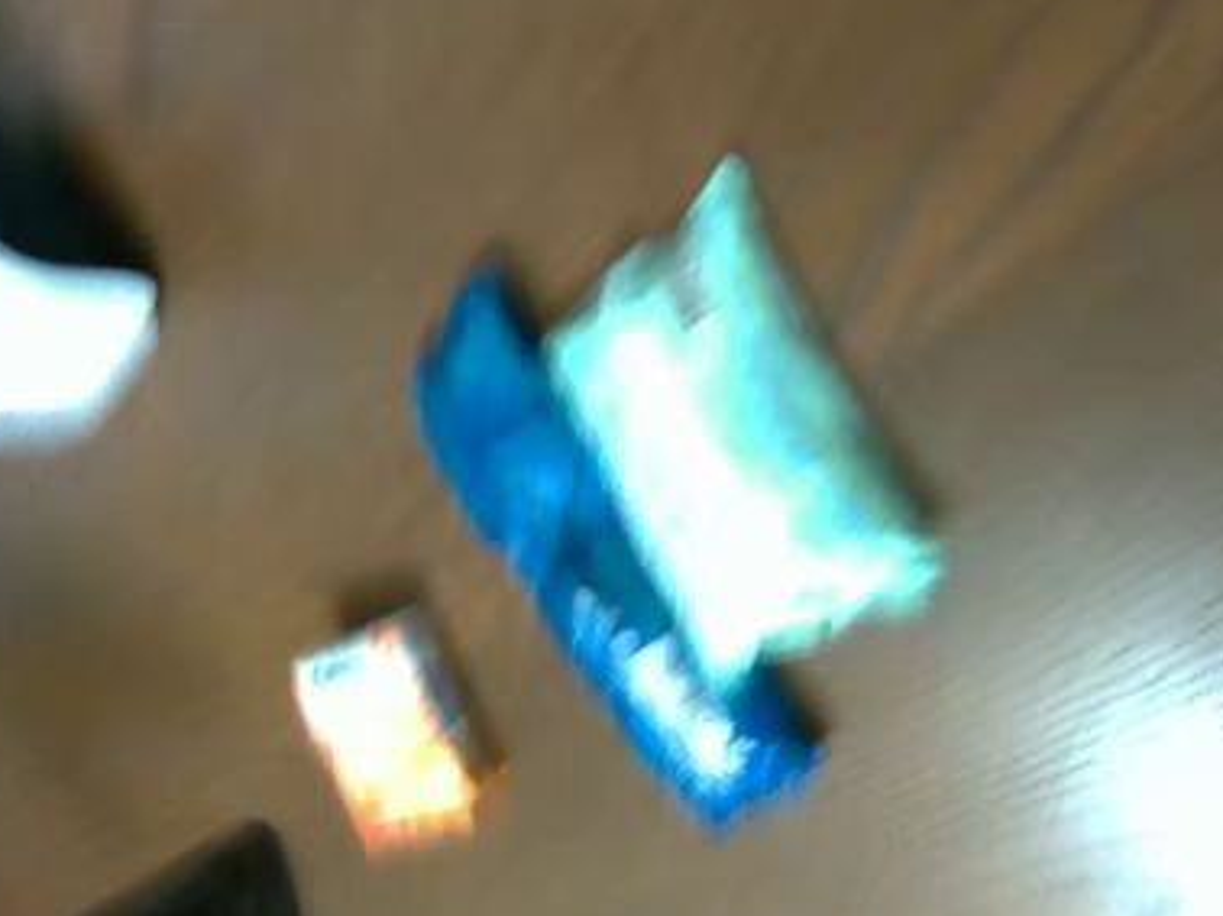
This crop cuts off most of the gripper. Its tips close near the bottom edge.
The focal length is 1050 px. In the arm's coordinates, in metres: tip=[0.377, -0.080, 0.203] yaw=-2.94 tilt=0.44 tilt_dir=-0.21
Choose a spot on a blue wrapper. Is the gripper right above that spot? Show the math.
Blue wrapper: at (719, 739)
Going straight down, the gripper lands at: (1090, 446)
Offset right in the image ≈ -0.100 m
Offset up in the image ≈ -0.096 m
Image right, in the arm's axes = (cos(yaw), sin(yaw)) = (cos(-2.94), sin(-2.94)) = (-0.980, -0.200)
Image up, in the arm's axes = (-sin(yaw), cos(yaw)) = (0.200, -0.980)
Move = offset right × image right + offset up × image up = -0.100 × (-0.980, -0.200) + (-0.096) × (0.200, -0.980) = (0.079, 0.114) m
Target = tip + move = (0.377, -0.080) + (0.079, 0.114) = (0.456, 0.034) m
Distance to move = √(0.079² + 0.114²) = 0.139 m
Lined up (within 0.02 m)? 0.139 ≥ 0.02, so no
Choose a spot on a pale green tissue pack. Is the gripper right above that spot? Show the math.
Pale green tissue pack: at (768, 513)
Going straight down, the gripper lands at: (1090, 446)
Offset right in the image ≈ -0.081 m
Offset up in the image ≈ -0.020 m
Image right, in the arm's axes = (cos(yaw), sin(yaw)) = (cos(-2.94), sin(-2.94)) = (-0.980, -0.200)
Image up, in the arm's axes = (-sin(yaw), cos(yaw)) = (0.200, -0.980)
Move = offset right × image right + offset up × image up = -0.081 × (-0.980, -0.200) + (-0.020) × (0.200, -0.980) = (0.075, 0.036) m
Target = tip + move = (0.377, -0.080) + (0.075, 0.036) = (0.452, -0.044) m
Distance to move = √(0.075² + 0.036²) = 0.083 m
Lined up (within 0.02 m)? 0.083 ≥ 0.02, so no
